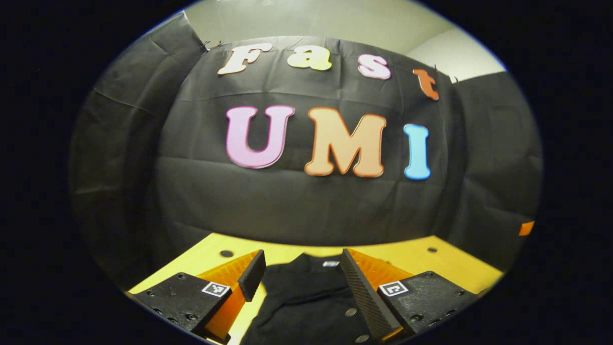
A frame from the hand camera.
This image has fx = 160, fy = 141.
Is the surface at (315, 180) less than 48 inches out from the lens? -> Yes.
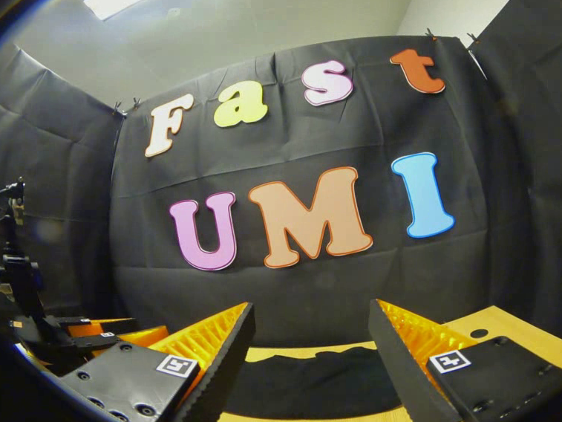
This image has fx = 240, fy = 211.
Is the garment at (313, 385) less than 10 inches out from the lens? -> No.
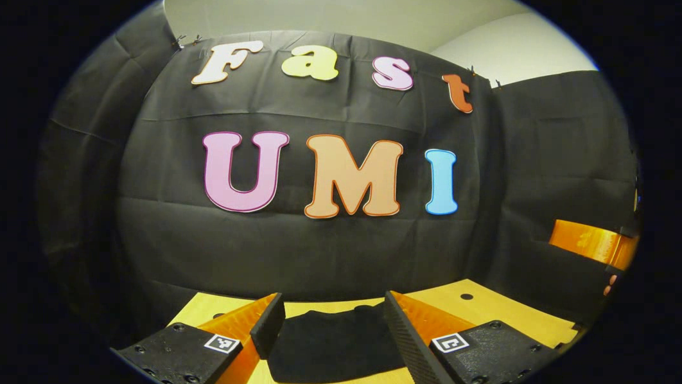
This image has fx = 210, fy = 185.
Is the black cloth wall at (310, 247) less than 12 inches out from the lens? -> No.
